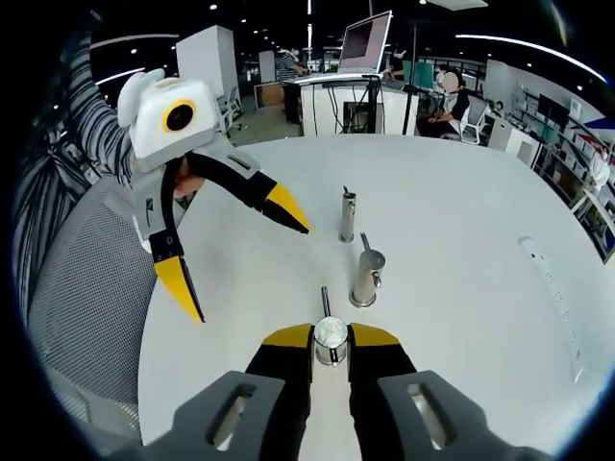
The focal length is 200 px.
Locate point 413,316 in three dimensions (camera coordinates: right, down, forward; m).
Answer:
(0.091, 0.079, 0.171)

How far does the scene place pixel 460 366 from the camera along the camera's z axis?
126 mm

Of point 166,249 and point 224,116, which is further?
point 224,116

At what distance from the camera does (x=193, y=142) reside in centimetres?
13.4

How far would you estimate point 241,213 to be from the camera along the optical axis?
0.940 feet

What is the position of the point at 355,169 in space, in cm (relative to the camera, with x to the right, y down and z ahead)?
(6.6, -12.3, 36.3)

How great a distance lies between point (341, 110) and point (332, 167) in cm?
175.0

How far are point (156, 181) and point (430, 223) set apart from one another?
319 millimetres

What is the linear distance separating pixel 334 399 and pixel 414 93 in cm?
224.9

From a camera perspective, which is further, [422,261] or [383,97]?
[383,97]

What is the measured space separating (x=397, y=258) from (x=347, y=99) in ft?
6.400

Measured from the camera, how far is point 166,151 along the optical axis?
0.116m

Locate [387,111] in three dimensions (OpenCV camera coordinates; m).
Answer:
(0.684, -1.239, 1.690)

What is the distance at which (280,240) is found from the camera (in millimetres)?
246

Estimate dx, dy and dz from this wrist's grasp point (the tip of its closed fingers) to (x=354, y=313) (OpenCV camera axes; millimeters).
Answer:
(28, 11, 53)

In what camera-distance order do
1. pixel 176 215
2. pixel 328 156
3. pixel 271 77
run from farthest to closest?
pixel 271 77 → pixel 328 156 → pixel 176 215

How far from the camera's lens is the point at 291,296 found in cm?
19.4

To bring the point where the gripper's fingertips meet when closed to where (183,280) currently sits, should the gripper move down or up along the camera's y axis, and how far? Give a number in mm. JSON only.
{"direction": "up", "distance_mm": 32}

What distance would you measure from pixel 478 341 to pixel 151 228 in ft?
1.006

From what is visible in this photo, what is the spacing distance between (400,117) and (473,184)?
1801 millimetres

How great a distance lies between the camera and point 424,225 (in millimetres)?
255

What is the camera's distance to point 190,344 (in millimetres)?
152

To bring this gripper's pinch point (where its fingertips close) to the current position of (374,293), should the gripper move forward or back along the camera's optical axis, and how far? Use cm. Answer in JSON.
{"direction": "forward", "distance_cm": 4.5}

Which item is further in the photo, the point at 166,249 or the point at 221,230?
the point at 221,230

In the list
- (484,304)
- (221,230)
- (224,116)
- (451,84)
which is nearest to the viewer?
(484,304)

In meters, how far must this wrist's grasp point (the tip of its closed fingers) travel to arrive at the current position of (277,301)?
0.079

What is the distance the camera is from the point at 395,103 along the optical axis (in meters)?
1.602
